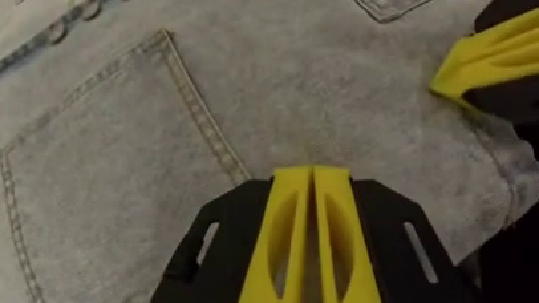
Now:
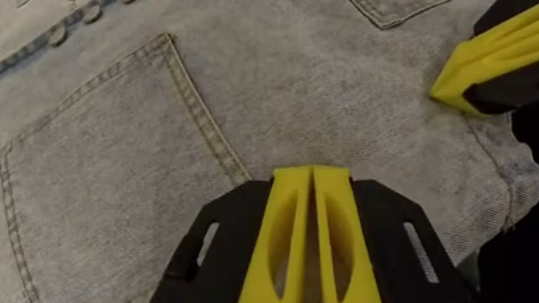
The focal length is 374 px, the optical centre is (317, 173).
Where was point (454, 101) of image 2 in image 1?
[454, 98]
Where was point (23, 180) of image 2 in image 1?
[24, 178]
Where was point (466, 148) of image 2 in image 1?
[467, 146]
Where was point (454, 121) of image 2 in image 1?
[454, 118]
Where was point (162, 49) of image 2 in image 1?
[160, 46]
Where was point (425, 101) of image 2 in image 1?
[424, 95]
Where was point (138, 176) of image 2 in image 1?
[138, 174]
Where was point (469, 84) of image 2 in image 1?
[470, 86]
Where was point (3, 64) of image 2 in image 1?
[3, 62]
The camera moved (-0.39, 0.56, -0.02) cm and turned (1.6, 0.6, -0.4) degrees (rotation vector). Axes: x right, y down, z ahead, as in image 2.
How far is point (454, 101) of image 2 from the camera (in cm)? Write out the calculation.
Same point in image 1: (454, 98)
Lens distortion: too large to triangulate
Depth by eye ≈ 25.7 cm
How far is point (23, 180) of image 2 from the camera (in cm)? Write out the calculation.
Same point in image 1: (24, 178)
Lens distortion: too large to triangulate
Depth by eye ≈ 29.4 cm
